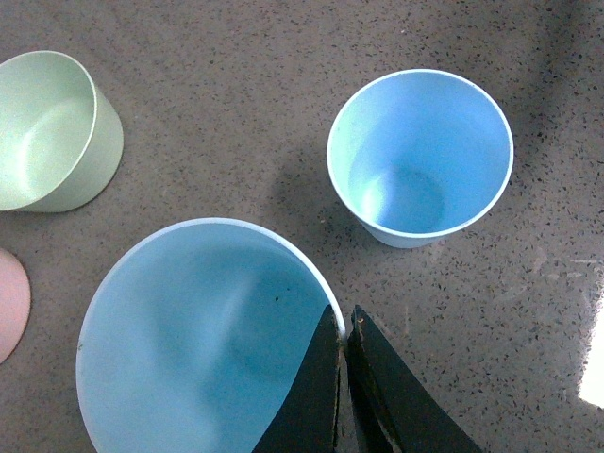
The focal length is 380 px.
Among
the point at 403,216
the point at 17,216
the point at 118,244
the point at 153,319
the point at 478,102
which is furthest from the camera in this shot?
the point at 17,216

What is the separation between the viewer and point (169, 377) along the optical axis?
0.441 ft

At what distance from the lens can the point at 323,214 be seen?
0.819 ft

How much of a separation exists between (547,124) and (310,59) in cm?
16.6

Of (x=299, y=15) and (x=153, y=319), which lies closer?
(x=153, y=319)

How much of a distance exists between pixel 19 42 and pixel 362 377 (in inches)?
17.19

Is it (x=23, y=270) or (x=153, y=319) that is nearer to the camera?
(x=153, y=319)

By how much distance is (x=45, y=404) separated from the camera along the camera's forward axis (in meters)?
0.260

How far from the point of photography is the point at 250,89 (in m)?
0.283

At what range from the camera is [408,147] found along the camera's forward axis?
22.1cm

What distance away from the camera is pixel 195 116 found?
0.943 feet

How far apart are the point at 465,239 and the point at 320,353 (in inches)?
7.07

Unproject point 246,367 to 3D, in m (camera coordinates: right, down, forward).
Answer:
(-0.025, 0.062, 0.171)

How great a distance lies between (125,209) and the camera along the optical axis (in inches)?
11.09

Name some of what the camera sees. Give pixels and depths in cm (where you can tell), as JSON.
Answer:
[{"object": "pink bowl", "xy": [11, 302]}, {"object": "green bowl", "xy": [52, 132], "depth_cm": 31.2}]

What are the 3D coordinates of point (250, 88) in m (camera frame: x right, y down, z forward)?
(-0.039, -0.108, 0.283)

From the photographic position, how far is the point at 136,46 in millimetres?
317

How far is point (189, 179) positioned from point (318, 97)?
11.1 cm
